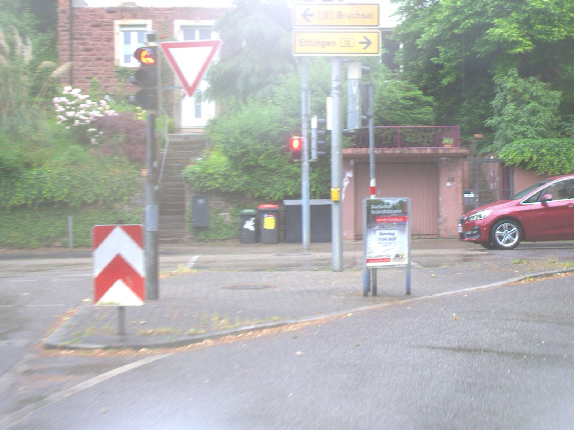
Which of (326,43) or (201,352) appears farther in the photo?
(326,43)

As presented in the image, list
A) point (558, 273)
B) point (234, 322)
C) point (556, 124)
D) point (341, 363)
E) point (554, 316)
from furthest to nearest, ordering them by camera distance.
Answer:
point (556, 124), point (558, 273), point (554, 316), point (234, 322), point (341, 363)

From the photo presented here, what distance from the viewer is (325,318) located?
43.3 feet

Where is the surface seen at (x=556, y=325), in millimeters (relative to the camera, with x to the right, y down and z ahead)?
(2761, 1122, 12553)

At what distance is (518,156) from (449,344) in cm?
2256

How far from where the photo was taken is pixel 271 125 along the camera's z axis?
3370 cm

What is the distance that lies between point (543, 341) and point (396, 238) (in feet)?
14.7

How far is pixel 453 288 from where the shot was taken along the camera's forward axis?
16490 mm

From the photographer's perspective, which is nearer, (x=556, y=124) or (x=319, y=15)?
(x=319, y=15)

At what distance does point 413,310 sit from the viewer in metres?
13.8

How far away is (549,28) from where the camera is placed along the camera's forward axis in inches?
1353

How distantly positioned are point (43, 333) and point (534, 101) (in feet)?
81.8

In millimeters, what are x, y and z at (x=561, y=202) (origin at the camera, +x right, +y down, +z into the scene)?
(5700, -246, 25479)

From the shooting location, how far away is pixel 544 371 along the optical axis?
9.69 metres

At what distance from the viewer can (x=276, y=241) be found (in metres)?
11.7

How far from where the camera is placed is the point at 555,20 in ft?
112

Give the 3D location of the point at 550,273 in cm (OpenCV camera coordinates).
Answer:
(384, 85, 1788)

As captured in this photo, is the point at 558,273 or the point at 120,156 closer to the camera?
the point at 558,273

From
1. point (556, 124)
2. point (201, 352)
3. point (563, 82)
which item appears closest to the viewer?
point (201, 352)

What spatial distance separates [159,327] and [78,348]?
807 millimetres

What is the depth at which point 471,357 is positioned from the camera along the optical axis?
34.1ft

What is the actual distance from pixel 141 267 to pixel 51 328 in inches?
40.1

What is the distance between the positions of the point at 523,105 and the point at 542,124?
0.78 m
